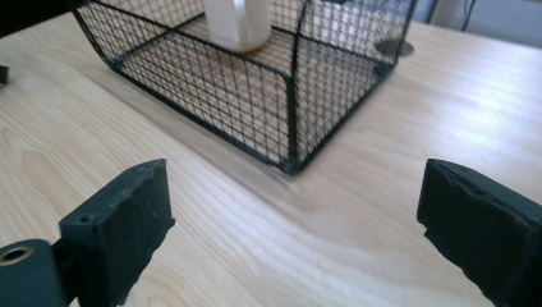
What's the distance from my viewpoint to the point at (235,21)? Round it. 32 cm
Give the 3D distance separating the basket at (288,104) and the spot at (188,30). Round it. 33 cm
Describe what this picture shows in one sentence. A black wire mesh basket with a white object inside sits on a light wood-grain surface, with dark gripper fingers at the left and right edges.
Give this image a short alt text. Wire basket on a wooden table
Compared with the spot at (188,30), is the basket at (288,104) closer to the camera? Yes
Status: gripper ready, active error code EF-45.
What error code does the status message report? EF-45
